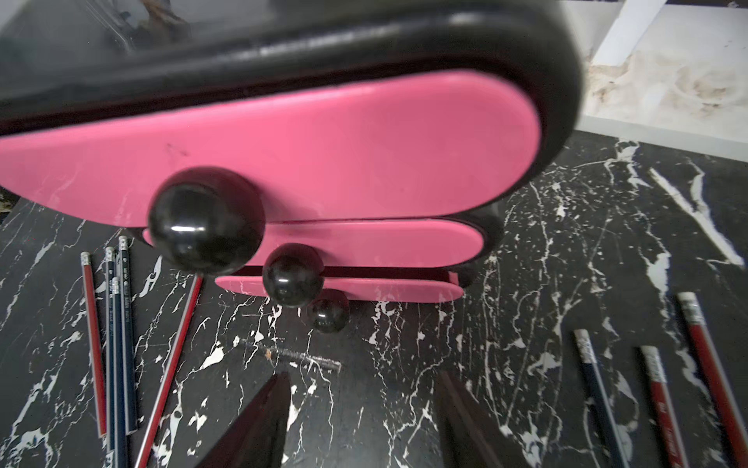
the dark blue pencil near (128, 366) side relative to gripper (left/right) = Left
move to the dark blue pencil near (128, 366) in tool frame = Left: 21 cm / down: 11 cm / forward: 9 cm
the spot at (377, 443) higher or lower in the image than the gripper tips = Lower
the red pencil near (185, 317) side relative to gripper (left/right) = Left
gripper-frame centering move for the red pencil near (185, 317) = Left: 16 cm / down: 8 cm
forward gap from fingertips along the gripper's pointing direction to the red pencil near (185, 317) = 12 cm
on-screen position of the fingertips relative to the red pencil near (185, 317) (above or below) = Below
